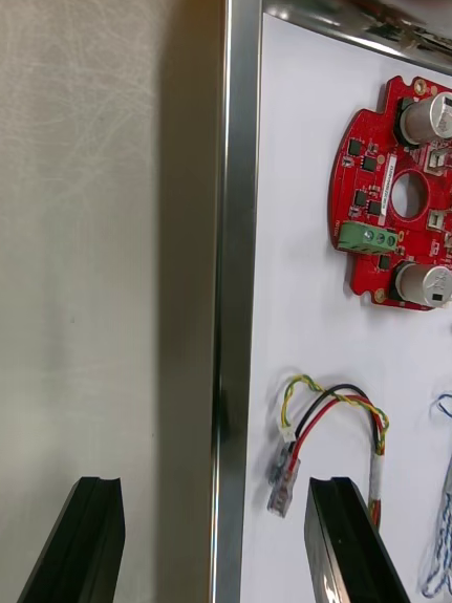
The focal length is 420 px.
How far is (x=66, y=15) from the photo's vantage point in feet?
0.348

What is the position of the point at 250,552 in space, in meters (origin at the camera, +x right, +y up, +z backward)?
(0.010, -0.108, -0.181)

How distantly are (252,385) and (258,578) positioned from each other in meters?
0.094

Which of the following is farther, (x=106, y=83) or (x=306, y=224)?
(x=306, y=224)

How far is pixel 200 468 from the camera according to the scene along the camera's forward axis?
15.8cm

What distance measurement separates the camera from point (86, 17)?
0.109 metres

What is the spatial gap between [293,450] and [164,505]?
0.191 feet

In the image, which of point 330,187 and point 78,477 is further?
point 330,187

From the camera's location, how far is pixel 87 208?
119 mm

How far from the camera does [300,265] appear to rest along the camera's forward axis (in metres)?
0.162

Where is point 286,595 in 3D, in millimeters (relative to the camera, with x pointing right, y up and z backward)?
(29, -140, -200)

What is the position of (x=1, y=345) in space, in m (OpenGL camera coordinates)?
(-0.063, -0.012, -0.114)

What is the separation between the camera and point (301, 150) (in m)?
0.152

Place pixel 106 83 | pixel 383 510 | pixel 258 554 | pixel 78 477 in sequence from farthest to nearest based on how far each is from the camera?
pixel 383 510 > pixel 258 554 > pixel 78 477 > pixel 106 83

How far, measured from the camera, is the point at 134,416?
14.0 cm

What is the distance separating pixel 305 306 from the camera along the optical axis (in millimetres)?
168

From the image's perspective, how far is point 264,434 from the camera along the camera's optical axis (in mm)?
171

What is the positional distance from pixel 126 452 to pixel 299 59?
150mm

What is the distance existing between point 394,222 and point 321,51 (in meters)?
0.076

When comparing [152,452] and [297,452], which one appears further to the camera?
[297,452]

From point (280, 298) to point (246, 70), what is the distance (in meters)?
0.082

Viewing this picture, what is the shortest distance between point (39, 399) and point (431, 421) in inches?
8.01

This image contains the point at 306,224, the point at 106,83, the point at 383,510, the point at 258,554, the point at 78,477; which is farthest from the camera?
the point at 383,510
